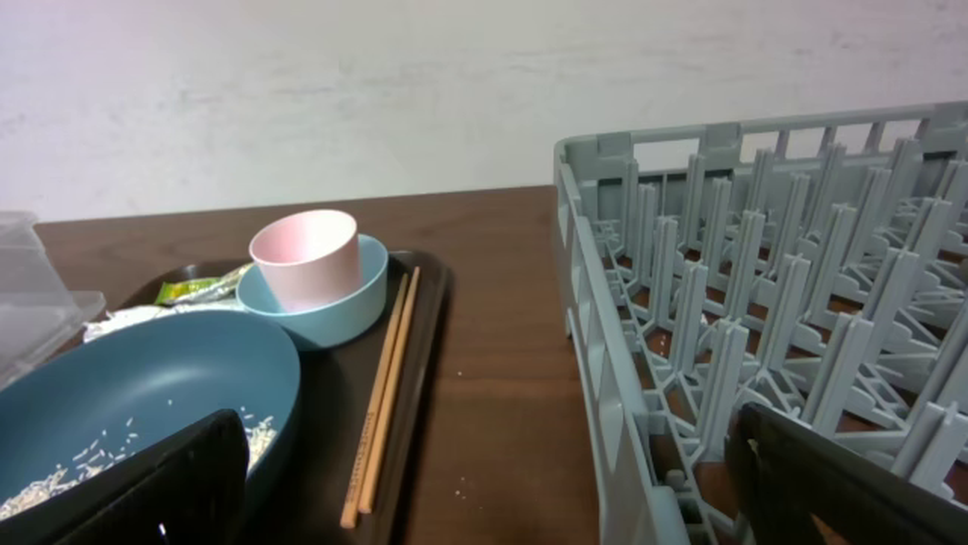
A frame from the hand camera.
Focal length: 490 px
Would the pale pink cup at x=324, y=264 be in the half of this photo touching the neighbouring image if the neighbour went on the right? No
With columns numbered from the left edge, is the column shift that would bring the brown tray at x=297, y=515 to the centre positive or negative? Positive
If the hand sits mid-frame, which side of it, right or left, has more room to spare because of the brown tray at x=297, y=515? Right
